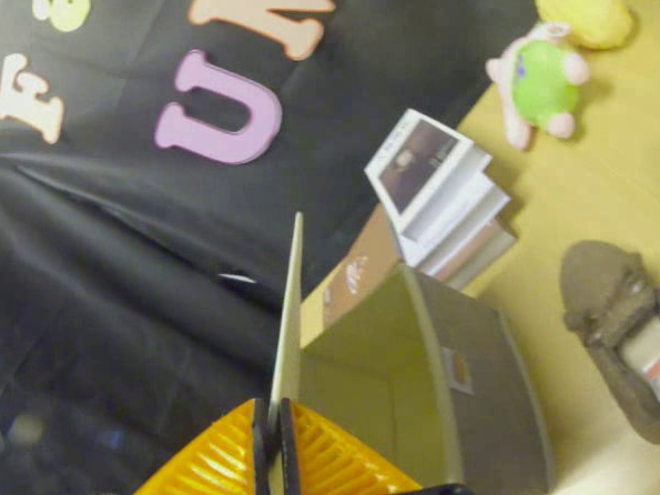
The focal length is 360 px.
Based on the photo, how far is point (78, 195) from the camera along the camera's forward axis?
1.034 metres

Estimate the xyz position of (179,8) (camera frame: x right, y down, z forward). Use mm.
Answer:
(-362, -745, 706)

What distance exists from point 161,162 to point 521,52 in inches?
38.86

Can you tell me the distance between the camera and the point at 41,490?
385 millimetres

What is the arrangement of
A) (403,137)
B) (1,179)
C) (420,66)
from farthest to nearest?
1. (1,179)
2. (420,66)
3. (403,137)

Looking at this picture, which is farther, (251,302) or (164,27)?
(251,302)

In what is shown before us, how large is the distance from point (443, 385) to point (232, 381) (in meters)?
0.850

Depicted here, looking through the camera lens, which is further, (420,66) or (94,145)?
(94,145)

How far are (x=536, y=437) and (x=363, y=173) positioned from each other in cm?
84.4

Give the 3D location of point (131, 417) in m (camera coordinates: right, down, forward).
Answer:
(-0.452, 0.462, 0.673)

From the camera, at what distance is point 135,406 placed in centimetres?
70.2

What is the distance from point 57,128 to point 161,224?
563mm

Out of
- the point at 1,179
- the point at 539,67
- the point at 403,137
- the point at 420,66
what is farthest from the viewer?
the point at 1,179

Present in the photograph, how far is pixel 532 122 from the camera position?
17.87 inches

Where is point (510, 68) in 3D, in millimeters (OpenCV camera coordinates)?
(284, -305, 434)

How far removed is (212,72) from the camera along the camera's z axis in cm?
82.6

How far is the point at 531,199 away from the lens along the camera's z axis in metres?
0.474

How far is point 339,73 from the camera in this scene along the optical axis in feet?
2.679

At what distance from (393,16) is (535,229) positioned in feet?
2.209

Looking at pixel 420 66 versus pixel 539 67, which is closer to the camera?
pixel 539 67

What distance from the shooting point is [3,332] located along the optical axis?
23.34 inches

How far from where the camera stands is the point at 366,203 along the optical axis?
1.025 meters

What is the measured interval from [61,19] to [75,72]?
245 mm
